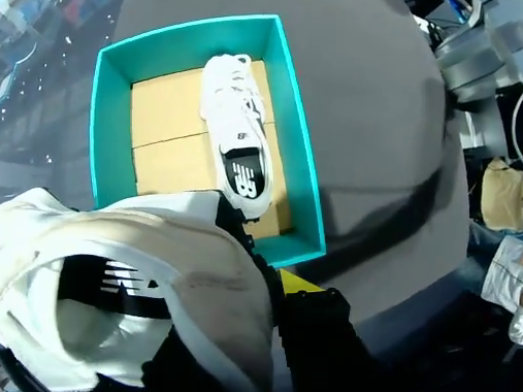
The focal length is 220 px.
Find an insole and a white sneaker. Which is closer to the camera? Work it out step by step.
Insole: at (242, 165), depth ≈ 34.7 cm
White sneaker: at (231, 101), depth ≈ 29.9 cm
Compare the depths: 29.9 < 34.7
Closer: white sneaker
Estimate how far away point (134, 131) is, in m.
0.35
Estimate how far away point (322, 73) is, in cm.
42.1
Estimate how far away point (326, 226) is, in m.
0.42
